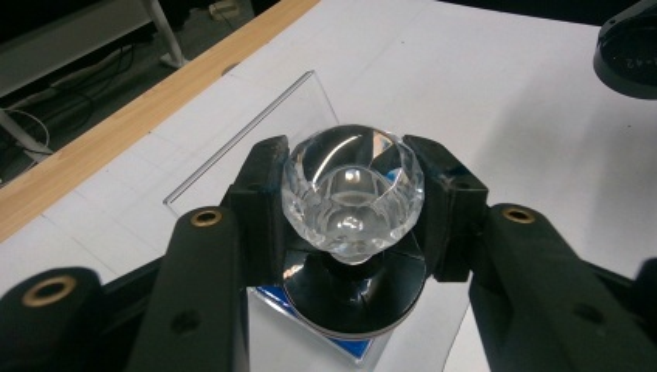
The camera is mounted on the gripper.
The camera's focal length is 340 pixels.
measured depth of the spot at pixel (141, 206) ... 29 cm
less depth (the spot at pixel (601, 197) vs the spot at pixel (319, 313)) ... the spot at pixel (319, 313)
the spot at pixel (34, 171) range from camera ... 36 cm
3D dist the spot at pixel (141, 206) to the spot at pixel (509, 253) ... 30 cm
